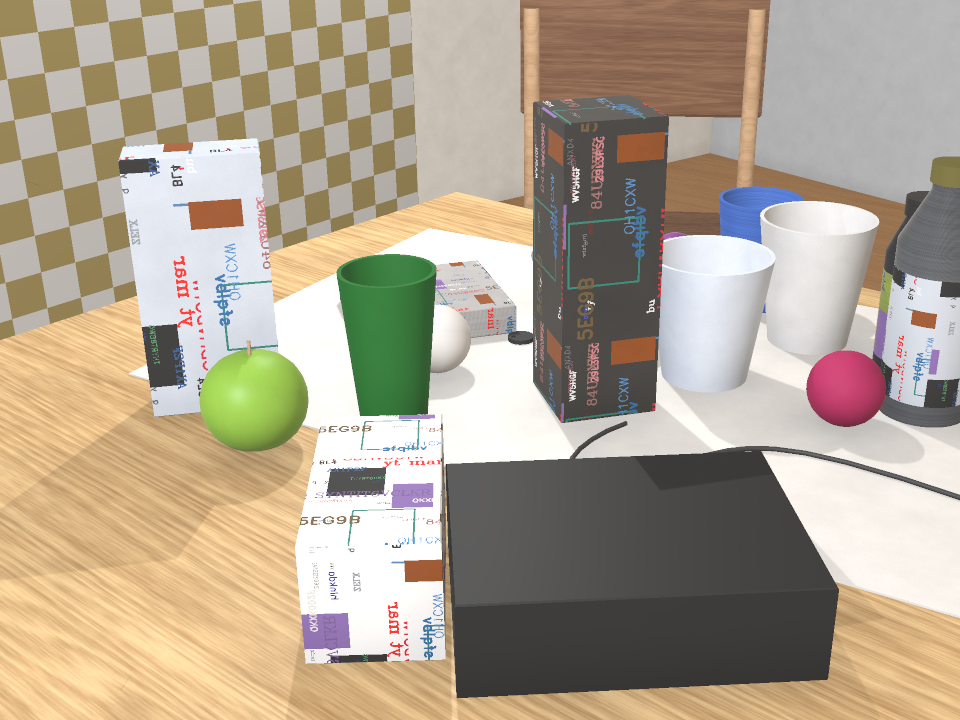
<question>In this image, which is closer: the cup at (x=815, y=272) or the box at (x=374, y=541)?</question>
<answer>the box</answer>
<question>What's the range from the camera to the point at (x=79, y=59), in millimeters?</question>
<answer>1069 mm</answer>
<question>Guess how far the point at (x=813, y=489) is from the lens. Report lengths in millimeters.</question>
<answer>754 mm</answer>
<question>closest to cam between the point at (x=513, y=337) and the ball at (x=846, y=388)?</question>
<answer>the ball at (x=846, y=388)</answer>
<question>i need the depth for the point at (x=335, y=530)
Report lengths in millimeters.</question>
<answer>590 mm</answer>
